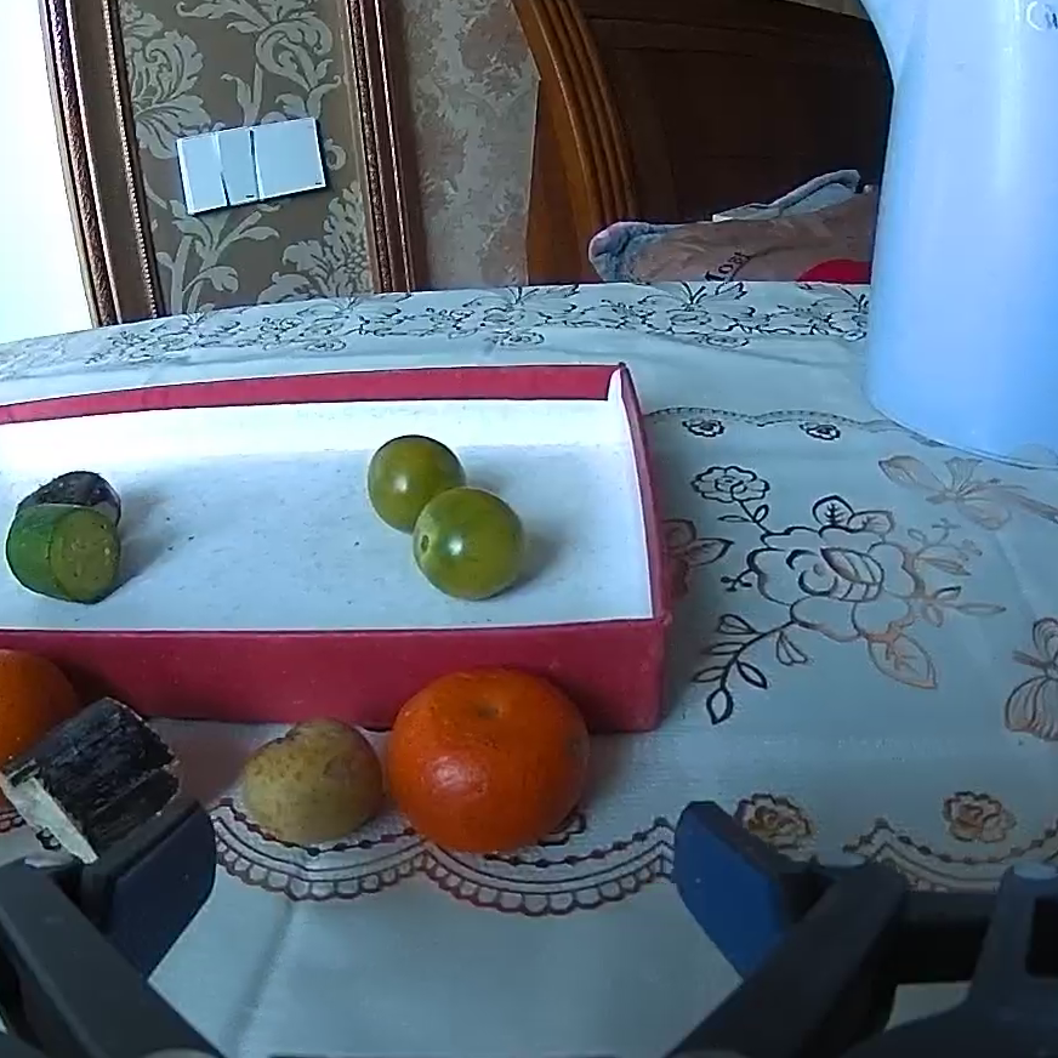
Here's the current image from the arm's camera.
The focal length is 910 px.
(1) From the camera's view, would pushing the light blue electric kettle on its right side make it slide toward the green tomato located at (467, 540)?
Solution: Yes.
(2) If the two objects switched spots, which would shift left in the camera's view, the light blue electric kettle or the green chunk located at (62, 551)?
Solution: The light blue electric kettle.
